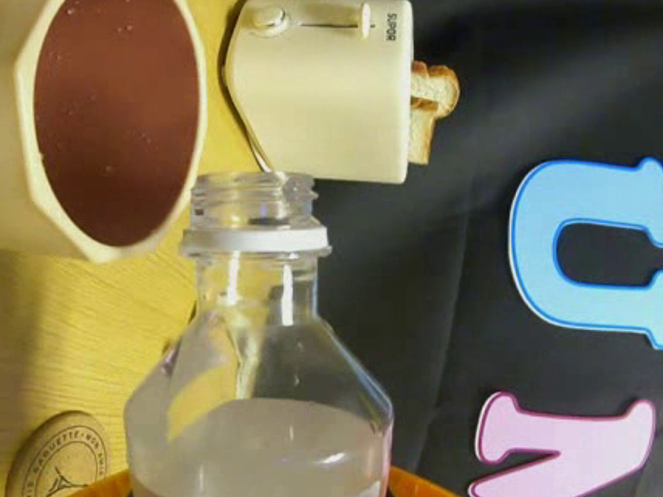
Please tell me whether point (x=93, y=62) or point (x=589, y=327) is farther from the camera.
point (x=589, y=327)
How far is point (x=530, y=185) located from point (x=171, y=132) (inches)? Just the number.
27.6
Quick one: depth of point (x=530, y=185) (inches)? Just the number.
28.9
